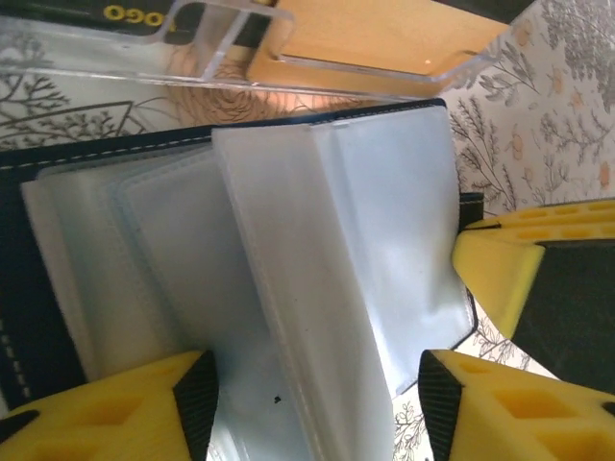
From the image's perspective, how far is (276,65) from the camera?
10.3 centimetres

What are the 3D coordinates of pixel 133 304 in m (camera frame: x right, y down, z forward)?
(-0.039, 0.016, 0.082)

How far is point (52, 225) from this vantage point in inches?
2.97

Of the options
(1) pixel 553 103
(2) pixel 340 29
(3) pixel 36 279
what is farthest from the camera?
(1) pixel 553 103

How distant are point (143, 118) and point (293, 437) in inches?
3.40

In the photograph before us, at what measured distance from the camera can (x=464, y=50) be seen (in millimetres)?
124

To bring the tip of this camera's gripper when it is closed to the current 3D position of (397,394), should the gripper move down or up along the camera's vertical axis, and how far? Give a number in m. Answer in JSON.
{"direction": "down", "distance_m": 0.026}

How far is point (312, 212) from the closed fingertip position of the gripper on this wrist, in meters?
0.039

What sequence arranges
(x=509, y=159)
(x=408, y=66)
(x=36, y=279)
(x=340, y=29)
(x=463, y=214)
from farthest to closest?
(x=509, y=159), (x=463, y=214), (x=408, y=66), (x=340, y=29), (x=36, y=279)

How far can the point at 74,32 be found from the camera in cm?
8.4

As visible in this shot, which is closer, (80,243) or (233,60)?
(80,243)

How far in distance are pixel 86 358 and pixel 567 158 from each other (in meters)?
0.273

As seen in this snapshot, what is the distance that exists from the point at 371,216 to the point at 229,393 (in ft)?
0.222

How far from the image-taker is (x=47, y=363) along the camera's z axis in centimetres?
7.5

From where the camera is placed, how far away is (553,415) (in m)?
0.065

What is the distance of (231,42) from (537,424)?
0.104 meters

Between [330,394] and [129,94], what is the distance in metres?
0.088

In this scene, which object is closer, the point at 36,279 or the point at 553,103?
the point at 36,279

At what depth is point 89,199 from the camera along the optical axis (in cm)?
7.8

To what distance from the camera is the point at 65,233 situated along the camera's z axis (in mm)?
76

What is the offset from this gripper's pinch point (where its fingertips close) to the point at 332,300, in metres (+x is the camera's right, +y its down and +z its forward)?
(0.004, -0.017, 0.002)

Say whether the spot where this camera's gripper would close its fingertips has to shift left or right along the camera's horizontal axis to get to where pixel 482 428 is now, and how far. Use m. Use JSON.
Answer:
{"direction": "right", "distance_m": 0.027}

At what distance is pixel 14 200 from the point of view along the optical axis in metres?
0.074

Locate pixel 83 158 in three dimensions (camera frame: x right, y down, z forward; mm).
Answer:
(-50, -16, 81)

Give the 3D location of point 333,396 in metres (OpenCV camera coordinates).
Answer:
(0.006, 0.040, 0.091)

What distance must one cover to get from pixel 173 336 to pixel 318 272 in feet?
0.123
